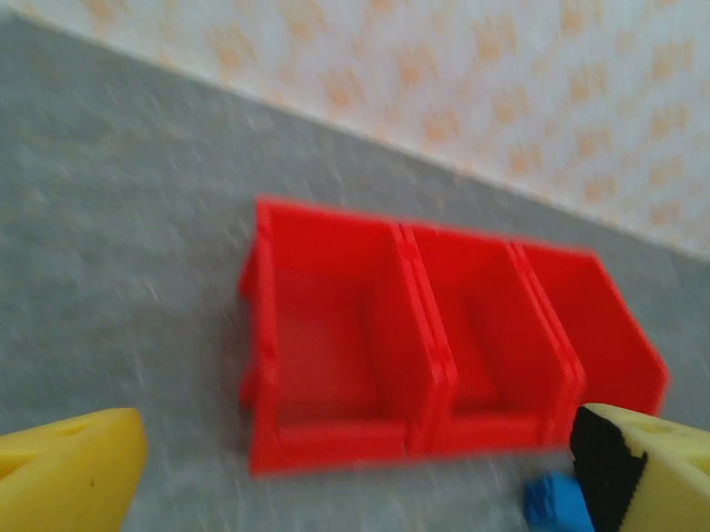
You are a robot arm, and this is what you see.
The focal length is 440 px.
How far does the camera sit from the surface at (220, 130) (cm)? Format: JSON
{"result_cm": 47.1}
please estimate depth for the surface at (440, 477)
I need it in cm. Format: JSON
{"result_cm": 32.9}
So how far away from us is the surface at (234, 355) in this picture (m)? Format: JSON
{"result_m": 0.325}
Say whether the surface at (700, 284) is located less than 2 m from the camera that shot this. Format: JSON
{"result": true}
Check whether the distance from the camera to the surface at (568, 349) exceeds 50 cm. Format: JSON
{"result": false}
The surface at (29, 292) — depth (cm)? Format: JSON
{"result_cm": 29.5}
